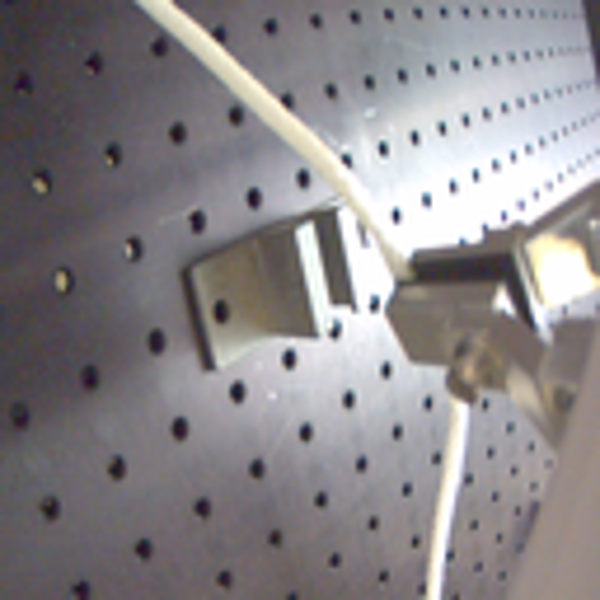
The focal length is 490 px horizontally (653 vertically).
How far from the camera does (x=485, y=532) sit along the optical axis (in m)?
0.279

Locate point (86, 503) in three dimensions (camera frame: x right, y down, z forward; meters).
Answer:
(-0.071, 0.049, 0.145)

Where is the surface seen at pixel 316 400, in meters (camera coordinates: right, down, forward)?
(0.005, 0.030, 0.200)

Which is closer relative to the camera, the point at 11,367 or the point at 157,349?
the point at 11,367

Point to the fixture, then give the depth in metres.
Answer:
(278,288), 0.174 metres

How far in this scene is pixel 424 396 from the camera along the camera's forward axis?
0.791 feet

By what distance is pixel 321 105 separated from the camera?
0.201m

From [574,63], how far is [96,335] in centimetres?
40.7

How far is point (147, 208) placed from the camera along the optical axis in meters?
0.158

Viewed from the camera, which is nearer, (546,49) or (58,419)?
(58,419)

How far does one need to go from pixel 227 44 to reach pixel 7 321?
0.108 metres

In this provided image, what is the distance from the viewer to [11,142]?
130 millimetres

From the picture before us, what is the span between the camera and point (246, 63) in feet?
0.590

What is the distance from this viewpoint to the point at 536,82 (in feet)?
1.048

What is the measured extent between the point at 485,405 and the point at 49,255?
0.240m

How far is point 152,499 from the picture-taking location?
15.9 cm

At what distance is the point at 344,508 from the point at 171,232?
116 millimetres

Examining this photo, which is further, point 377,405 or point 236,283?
point 377,405
